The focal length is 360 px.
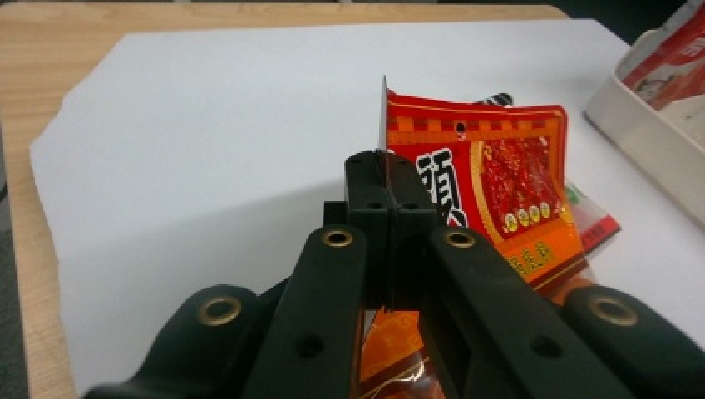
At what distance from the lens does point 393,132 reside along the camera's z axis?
133mm

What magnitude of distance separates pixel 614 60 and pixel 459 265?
637mm

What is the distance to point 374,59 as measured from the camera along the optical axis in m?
0.355

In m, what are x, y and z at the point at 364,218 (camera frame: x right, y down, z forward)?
(0.003, 0.004, 0.085)

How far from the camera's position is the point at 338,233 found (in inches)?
3.11

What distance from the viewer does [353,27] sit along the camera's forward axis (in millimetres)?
379

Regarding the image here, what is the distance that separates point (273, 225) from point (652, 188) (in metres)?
0.374

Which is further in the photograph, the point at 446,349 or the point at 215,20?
the point at 215,20

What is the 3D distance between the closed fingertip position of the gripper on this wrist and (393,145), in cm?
3.2

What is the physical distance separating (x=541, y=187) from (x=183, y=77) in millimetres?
252

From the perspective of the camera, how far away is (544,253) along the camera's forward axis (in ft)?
0.553

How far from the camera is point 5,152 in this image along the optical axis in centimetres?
20.8

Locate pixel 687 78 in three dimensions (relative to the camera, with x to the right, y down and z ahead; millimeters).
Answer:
(333, -120, 357)

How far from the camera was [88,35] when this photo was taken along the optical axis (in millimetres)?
280

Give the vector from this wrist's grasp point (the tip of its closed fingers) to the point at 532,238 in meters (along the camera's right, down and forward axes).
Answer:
(0.080, 0.023, 0.060)

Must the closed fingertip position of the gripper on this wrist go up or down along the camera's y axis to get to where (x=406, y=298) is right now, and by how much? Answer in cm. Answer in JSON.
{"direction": "down", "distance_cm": 2.9}

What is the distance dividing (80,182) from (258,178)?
9.6cm

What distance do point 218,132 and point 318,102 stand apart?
0.086 m

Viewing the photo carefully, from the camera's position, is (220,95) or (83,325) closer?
(83,325)

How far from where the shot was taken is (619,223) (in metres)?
0.309

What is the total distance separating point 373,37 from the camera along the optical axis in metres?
0.379

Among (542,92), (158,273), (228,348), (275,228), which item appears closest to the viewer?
(228,348)

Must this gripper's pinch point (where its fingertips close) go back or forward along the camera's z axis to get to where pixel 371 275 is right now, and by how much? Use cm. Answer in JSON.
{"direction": "back", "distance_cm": 1.9}

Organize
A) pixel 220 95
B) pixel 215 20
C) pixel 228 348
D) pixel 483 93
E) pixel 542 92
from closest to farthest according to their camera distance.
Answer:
pixel 228 348 → pixel 220 95 → pixel 215 20 → pixel 483 93 → pixel 542 92

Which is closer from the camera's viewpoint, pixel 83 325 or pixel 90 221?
pixel 83 325

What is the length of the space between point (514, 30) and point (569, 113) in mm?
172

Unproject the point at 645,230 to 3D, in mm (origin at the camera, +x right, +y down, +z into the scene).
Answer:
(257, 27, 314)
